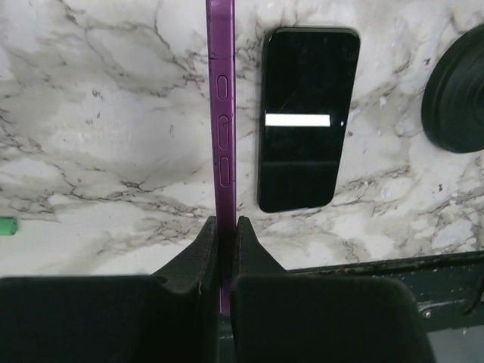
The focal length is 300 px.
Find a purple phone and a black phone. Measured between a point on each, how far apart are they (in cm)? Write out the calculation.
Purple phone: at (221, 24), depth: about 8.1 cm
Black phone: at (308, 62), depth: about 20.8 cm
Gap across the image: about 6.7 cm
Depth gap = 20.8 - 8.1 = 12.7 cm
Distance = sqrt(gap across the image^2 + depth gap^2) = sqrt(6.7^2 + 12.7^2) = 14.4 cm
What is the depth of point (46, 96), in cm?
18.7
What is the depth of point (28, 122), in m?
0.191
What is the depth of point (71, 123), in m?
0.198
